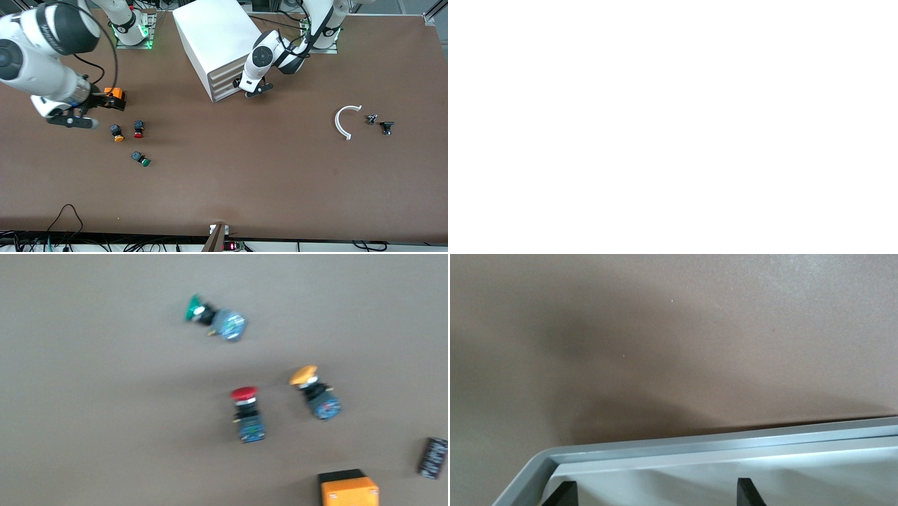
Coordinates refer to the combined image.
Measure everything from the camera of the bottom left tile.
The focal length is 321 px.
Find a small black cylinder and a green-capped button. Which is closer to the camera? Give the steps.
Small black cylinder: at (435, 456), depth ≈ 49.3 cm
Green-capped button: at (215, 317), depth ≈ 42.9 cm
Compare the depths: 42.9 < 49.3
Closer to the camera: green-capped button
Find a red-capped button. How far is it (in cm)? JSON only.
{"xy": [246, 412], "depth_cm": 47.1}
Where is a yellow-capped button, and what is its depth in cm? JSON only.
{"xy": [315, 389], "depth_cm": 45.9}
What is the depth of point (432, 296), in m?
0.444
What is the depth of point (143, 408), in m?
0.490
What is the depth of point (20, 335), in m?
0.458
